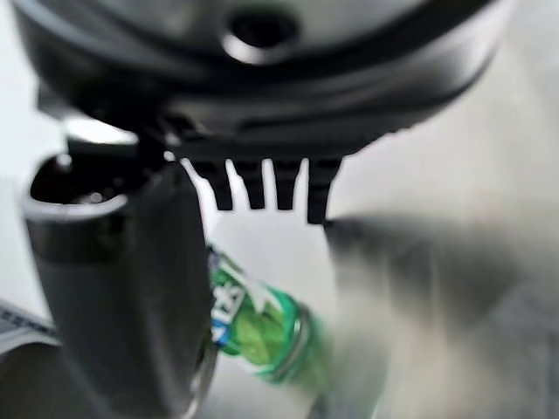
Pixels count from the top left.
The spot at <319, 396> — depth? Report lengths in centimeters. 11.6 centimeters.
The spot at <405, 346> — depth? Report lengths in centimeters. 9.8 centimeters.
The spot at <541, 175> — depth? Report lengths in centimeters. 8.7 centimeters.
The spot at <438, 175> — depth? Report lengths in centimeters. 11.4 centimeters.
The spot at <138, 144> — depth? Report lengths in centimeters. 5.9 centimeters.
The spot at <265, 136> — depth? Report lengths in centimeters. 6.5 centimeters.
